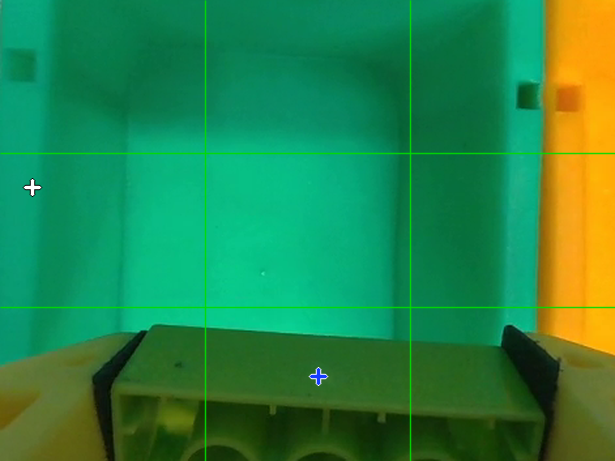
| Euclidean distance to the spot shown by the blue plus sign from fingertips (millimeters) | 17 |
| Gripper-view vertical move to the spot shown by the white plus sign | up |
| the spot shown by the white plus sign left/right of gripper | left |
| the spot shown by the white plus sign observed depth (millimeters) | 102 |
